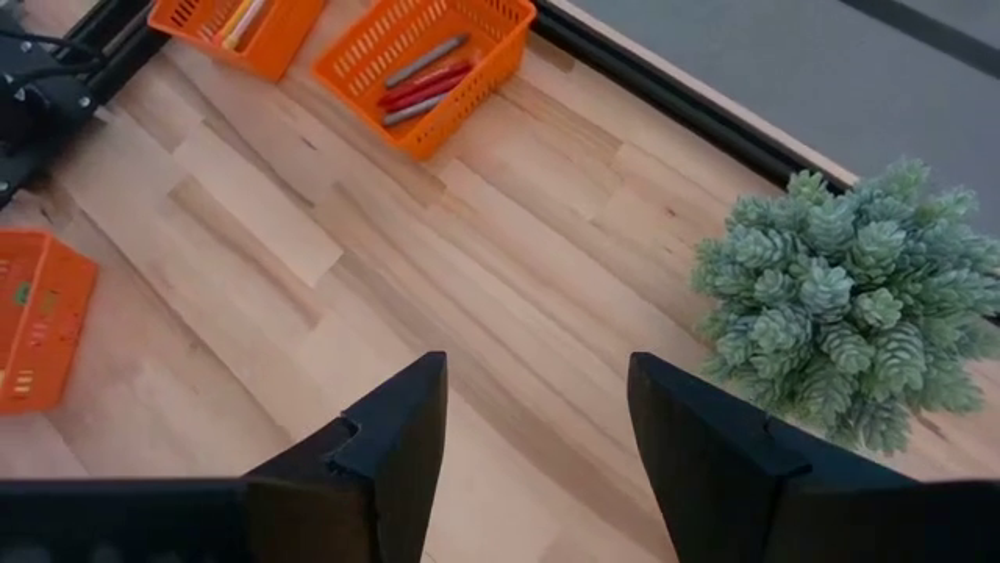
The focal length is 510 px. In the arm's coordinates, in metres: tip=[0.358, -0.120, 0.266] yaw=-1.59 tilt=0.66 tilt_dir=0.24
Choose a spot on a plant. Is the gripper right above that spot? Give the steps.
Plant: at (852, 283)
Going straight down, the gripper lands at: (582, 410)
Gap right in the image ≈ 0.125 m
Gap up in the image ≈ 0.050 m
Image right, in the arm's axes = (cos(yaw), sin(yaw)) = (cos(-1.59), sin(-1.59)) = (-0.019, -1.000)
Image up, in the arm's axes = (-sin(yaw), cos(yaw)) = (1.000, -0.019)
Move = gap right × image right + gap up × image up = 0.125 × (-0.019, -1.000) + 0.050 × (1.000, -0.019) = (0.048, -0.126) m
Goal = tip + move = (0.358, -0.120) + (0.048, -0.126) = (0.406, -0.246) m
Distance to move = √(0.048² + (-0.126)²) = 0.135 m
Lined up (within 0.02 m)? 0.135 ≥ 0.02, so no
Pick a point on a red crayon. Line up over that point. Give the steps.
Red crayon: at (442, 71)
Going straight down, the gripper lands at: (582, 410)
Gap right in the image ≈ -0.107 m
Gap up in the image ≈ 0.284 m
Image right, in the arm's axes = (cos(yaw), sin(yaw)) = (cos(-1.59), sin(-1.59)) = (-0.019, -1.000)
Image up, in the arm's axes = (-sin(yaw), cos(yaw)) = (1.000, -0.019)
Move = gap right × image right + gap up × image up = -0.107 × (-0.019, -1.000) + 0.284 × (1.000, -0.019) = (0.286, 0.102) m
Goal = tip + move = (0.358, -0.120) + (0.286, 0.102) = (0.644, -0.018) m
Distance to move = √(0.286² + 0.102²) = 0.304 m
Already lined up (within 0.02 m)? 0.304 ≥ 0.02, so no
